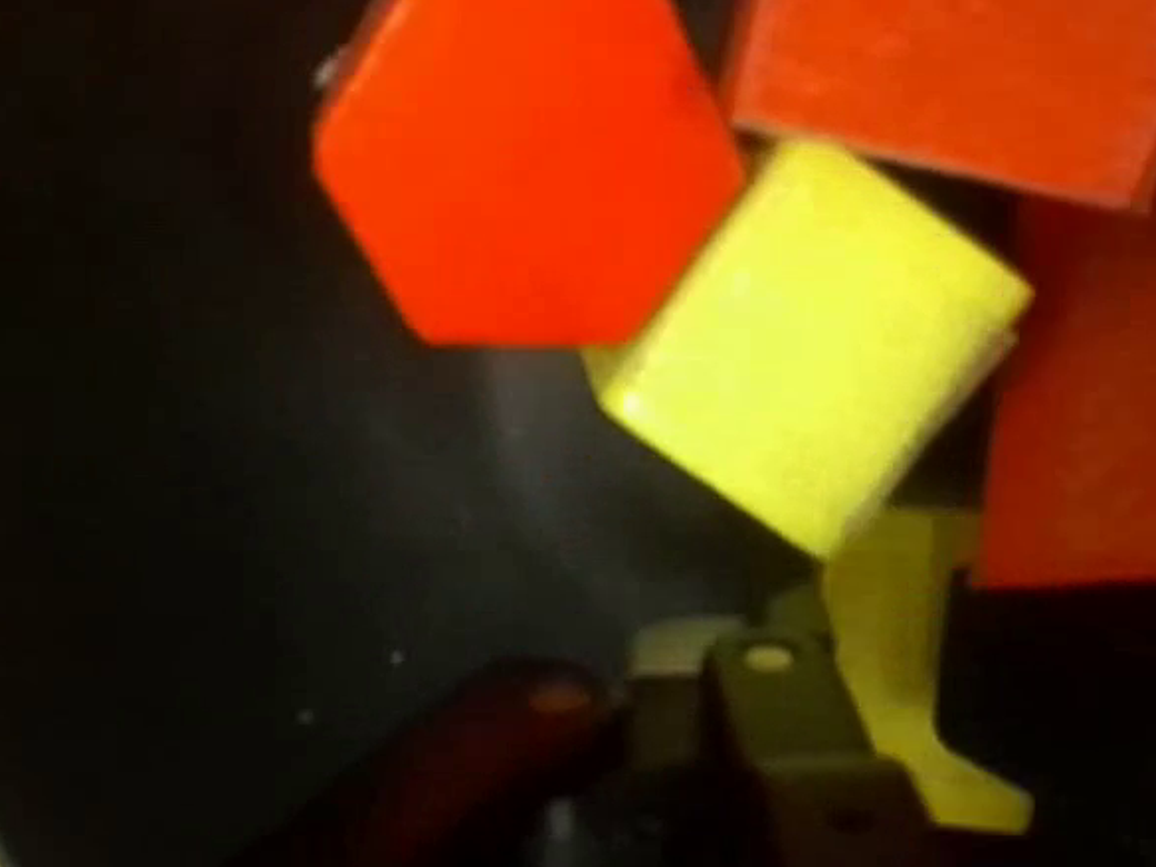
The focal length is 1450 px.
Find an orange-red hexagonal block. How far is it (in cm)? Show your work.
Pixel: (543, 163)
Edge pixels: (341, 218), (694, 51)
Size in the image = sqrt((694 - 341)^2 + (218 - 51)^2) = 391 px
Physical size ≈ 3.4 cm
Depth = focal length * physical size / size in the image = 1450 * 3.4 / 391 = 12.6 cm
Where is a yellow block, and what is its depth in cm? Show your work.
Pixel: (818, 343)
Edge pixels: (694, 474), (922, 204)
Size in the image = sqrt((922 - 694)^2 + (474 - 204)^2) = 353 px
Physical size ≈ 3.3 cm
Depth = focal length * physical size / size in the image = 1450 * 3.3 / 353 = 13.6 cm
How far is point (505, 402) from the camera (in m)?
0.174
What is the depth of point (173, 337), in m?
0.145
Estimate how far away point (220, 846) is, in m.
0.148
